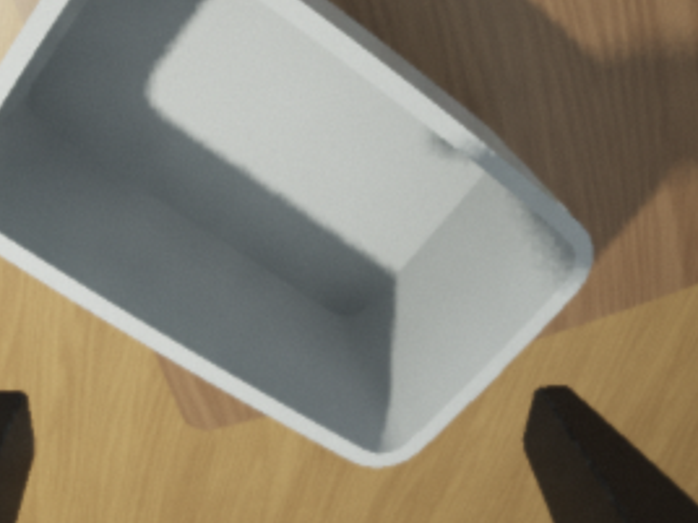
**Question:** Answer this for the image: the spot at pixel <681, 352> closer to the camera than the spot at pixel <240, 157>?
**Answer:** no

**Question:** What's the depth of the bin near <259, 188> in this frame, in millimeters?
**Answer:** 285 mm

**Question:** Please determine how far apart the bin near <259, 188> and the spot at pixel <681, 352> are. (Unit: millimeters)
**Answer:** 215 mm

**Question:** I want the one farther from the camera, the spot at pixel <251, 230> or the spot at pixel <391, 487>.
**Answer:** the spot at pixel <391, 487>

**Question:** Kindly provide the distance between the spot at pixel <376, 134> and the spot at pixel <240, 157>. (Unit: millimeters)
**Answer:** 49 mm

